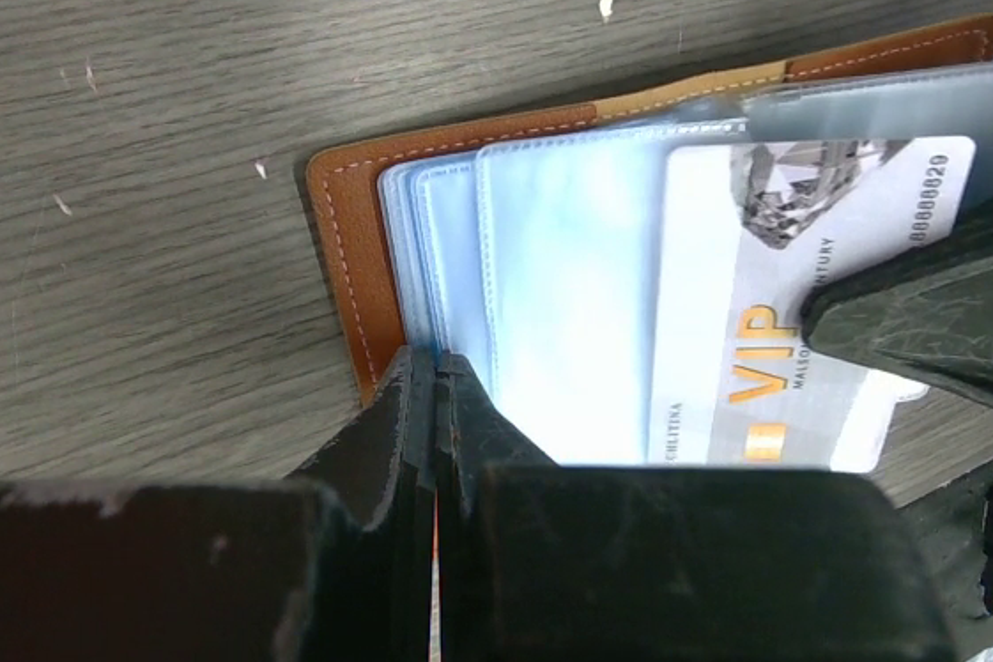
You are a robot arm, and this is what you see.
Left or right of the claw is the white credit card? right
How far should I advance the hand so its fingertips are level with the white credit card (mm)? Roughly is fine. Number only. 15
